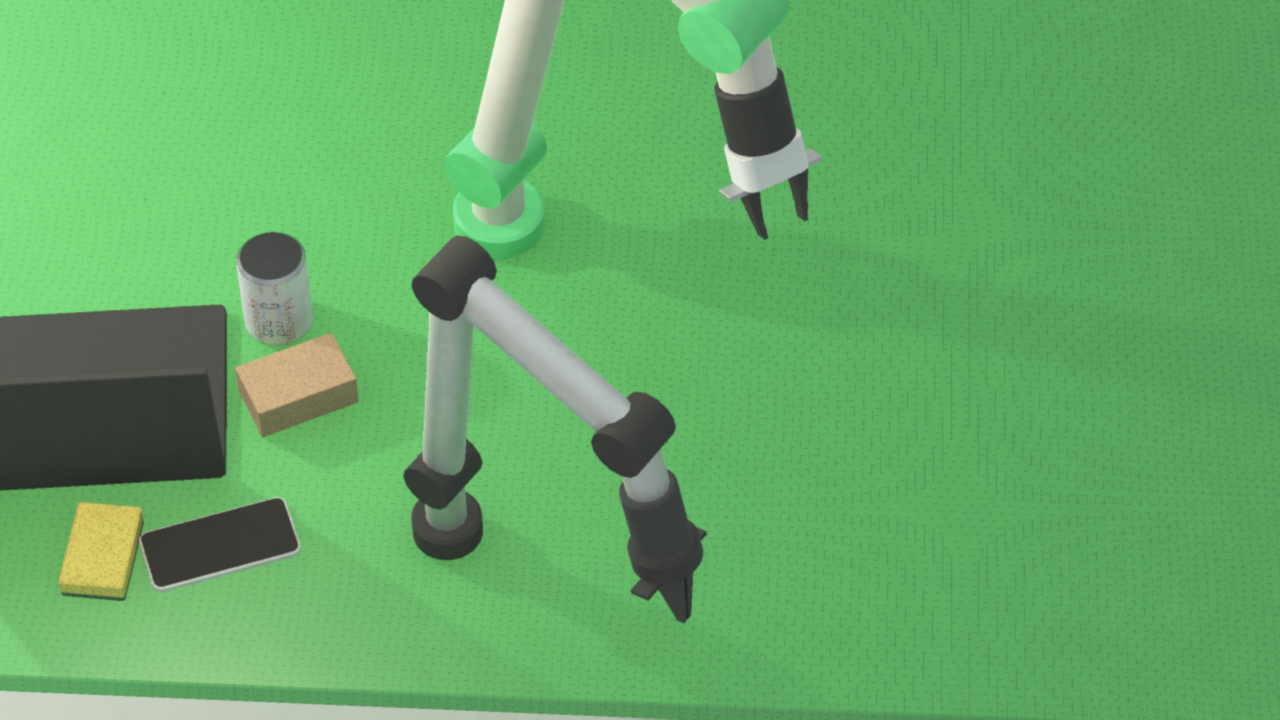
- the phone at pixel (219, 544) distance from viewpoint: 12.5 ft
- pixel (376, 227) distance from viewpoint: 13.4 ft
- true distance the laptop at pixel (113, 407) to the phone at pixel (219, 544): 0.6 ft
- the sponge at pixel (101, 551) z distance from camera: 12.4 ft
